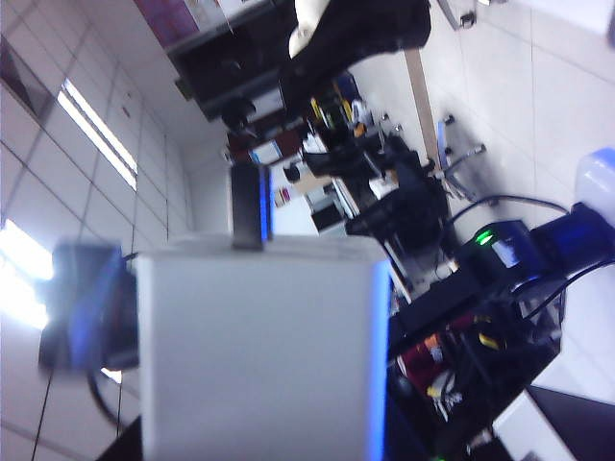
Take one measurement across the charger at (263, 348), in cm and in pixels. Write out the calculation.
True span: about 4.6 cm
Endpoints: (139, 348), (387, 348)
Apparent span = 387 - 139 = 248 px
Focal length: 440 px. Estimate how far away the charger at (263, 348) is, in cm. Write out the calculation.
Distance from the camera = focal length * true span / apparent span = 440 * 4.6 / 248 = 8.2 cm
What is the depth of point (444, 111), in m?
2.902
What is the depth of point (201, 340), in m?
0.080
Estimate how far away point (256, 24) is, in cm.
551.0
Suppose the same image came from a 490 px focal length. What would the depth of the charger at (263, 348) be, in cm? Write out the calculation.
Distance from the camera = focal length * true span / apparent span = 490 * 4.6 / 248 = 9.1 cm
